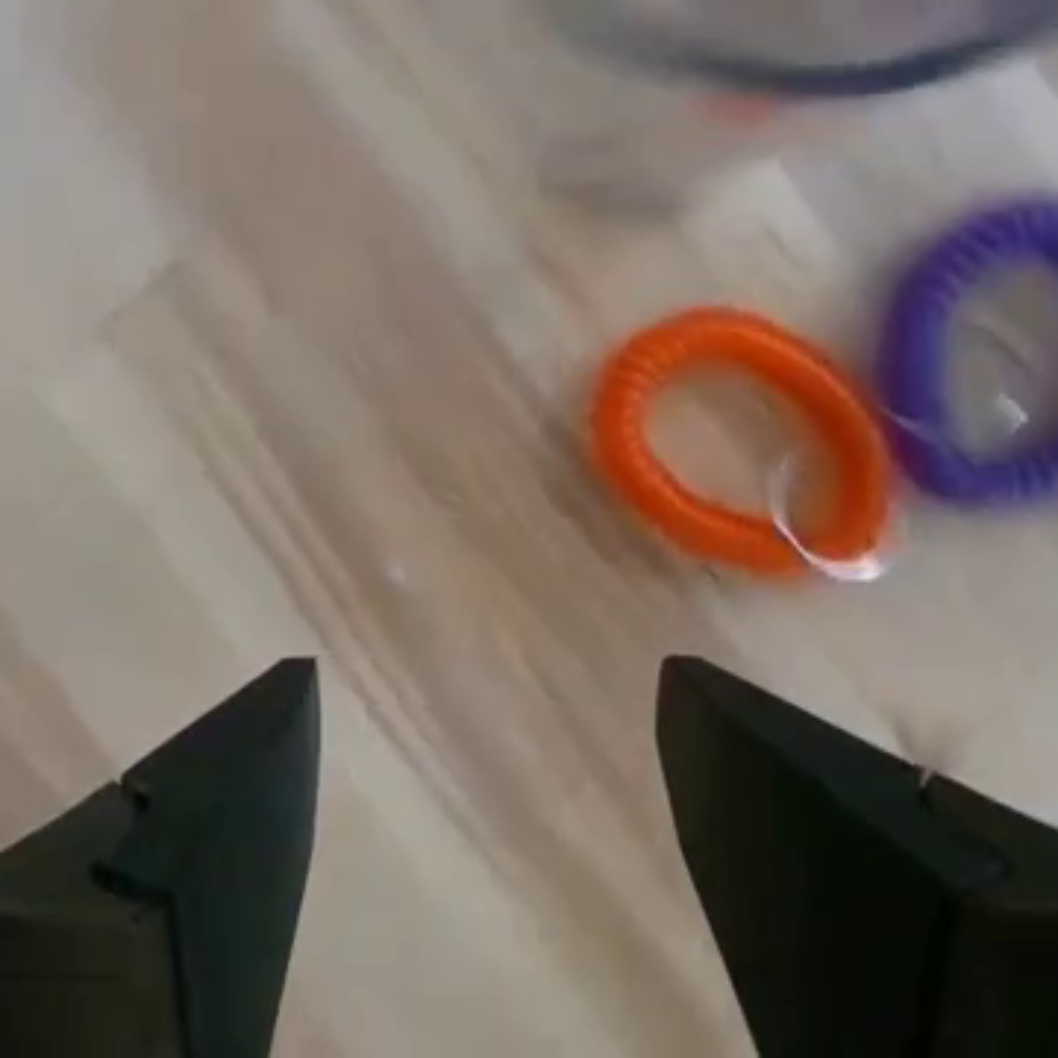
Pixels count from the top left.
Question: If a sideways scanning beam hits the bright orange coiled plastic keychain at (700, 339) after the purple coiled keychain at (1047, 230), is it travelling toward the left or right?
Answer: Left.

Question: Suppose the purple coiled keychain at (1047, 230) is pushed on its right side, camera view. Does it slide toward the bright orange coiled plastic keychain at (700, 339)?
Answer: Yes.

